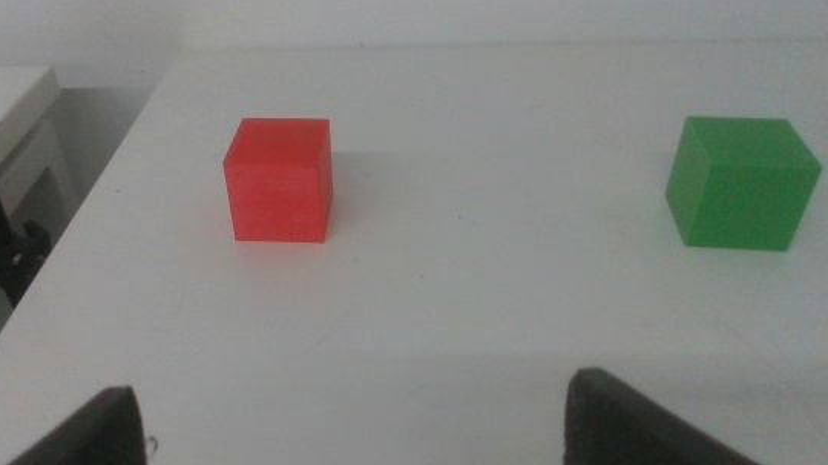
**How far in front of the end effector tip, along its axis, is the green cube seen at x=744, y=181, in cm? Leave out the unit.**
22.3

**Identify whether the green cube seen at x=744, y=181 is left or right of the gripper in the image.**
right

**Does the red cube seen at x=279, y=177 appear on the right-hand side relative to the gripper? (yes/no)**
no

**How far must the jaws travel forward to reach the level of the red cube seen at x=279, y=177, in cm? Leave out the unit.**
24.4

